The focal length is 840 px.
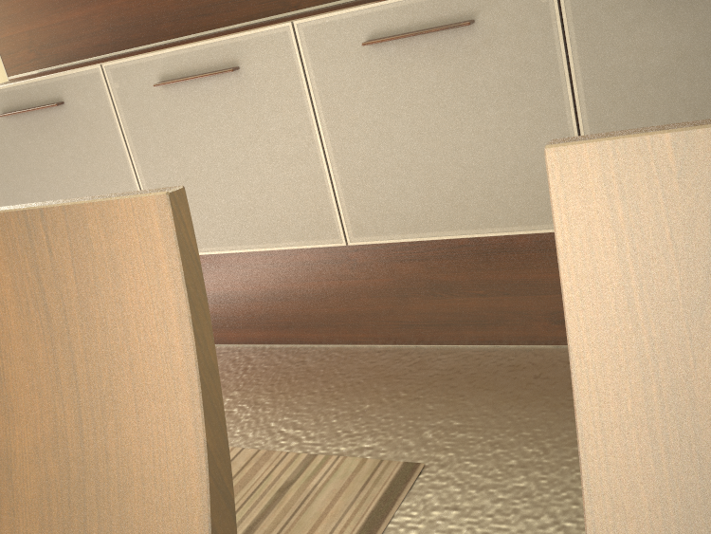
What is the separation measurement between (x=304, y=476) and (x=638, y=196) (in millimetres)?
1773

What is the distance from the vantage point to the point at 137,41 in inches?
102

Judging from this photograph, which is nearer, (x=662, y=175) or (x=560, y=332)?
(x=662, y=175)

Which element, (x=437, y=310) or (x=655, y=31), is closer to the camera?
(x=655, y=31)

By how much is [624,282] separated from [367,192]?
5.47ft

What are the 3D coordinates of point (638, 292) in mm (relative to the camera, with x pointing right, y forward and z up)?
(131, 391, -12)

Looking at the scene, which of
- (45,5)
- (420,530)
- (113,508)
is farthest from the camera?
(45,5)

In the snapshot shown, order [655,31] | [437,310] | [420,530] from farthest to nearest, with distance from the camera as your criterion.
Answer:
[437,310]
[420,530]
[655,31]

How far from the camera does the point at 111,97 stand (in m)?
2.28

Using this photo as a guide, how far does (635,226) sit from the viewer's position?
384mm

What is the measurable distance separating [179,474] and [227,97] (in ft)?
5.54

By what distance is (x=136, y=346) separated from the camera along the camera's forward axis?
54 cm

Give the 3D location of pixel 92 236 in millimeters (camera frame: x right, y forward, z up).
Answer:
(-168, 535, 19)

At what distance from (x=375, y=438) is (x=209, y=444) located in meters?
1.66

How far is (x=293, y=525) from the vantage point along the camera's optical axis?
1.88 metres

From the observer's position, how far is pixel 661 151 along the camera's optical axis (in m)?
0.37

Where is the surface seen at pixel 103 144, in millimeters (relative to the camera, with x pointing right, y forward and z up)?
(-711, 2353, 345)

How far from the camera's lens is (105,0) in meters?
2.57

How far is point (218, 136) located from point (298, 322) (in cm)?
80

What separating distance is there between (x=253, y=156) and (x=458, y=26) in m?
0.66

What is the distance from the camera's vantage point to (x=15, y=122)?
8.10ft

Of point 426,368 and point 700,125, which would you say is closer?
point 700,125

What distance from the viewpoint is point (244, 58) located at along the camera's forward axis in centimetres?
204
